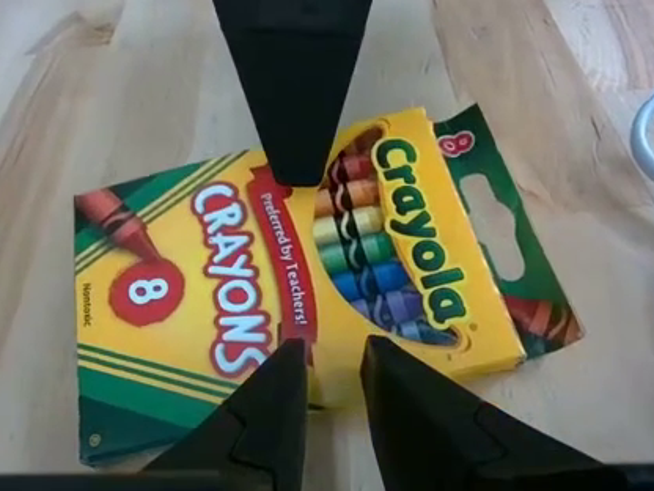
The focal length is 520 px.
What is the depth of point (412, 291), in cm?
10.7
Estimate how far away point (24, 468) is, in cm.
10.5
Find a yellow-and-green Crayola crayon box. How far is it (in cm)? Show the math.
Position in the image: (235, 262)
Edges: (78, 327), (473, 236)
Size in the image = √((473 - 78)² + (327 - 236)²) = 405 px
Real size ≈ 9.1 cm
Distance = focal length × real size / size in the image = 520 × 9.1 / 405 = 11.7 cm
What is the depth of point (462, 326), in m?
0.10
